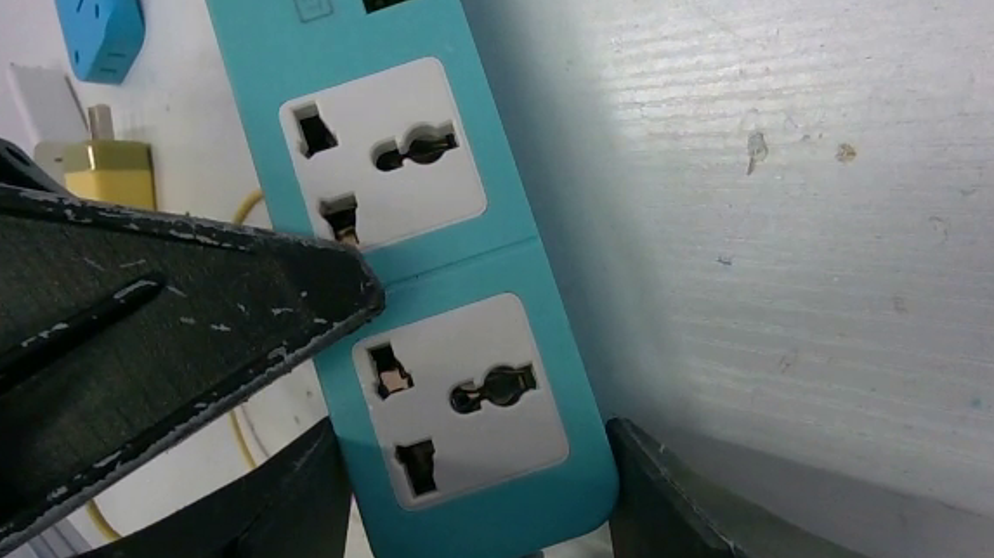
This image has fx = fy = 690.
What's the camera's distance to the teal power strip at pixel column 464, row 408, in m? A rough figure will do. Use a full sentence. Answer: From where the picture was taken, the teal power strip at pixel column 464, row 408 is about 0.13 meters away.
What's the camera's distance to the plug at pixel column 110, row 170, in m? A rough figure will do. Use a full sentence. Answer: From where the picture was taken, the plug at pixel column 110, row 170 is about 0.29 meters away.
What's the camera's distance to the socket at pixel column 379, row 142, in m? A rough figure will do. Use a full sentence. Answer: From where the picture was taken, the socket at pixel column 379, row 142 is about 0.13 meters away.
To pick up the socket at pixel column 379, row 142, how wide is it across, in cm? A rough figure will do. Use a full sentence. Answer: The width across the socket at pixel column 379, row 142 works out to 3 centimeters.
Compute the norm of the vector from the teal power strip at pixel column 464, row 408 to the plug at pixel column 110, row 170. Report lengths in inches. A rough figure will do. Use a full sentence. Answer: distance from the teal power strip at pixel column 464, row 408 to the plug at pixel column 110, row 170 is roughly 10 inches
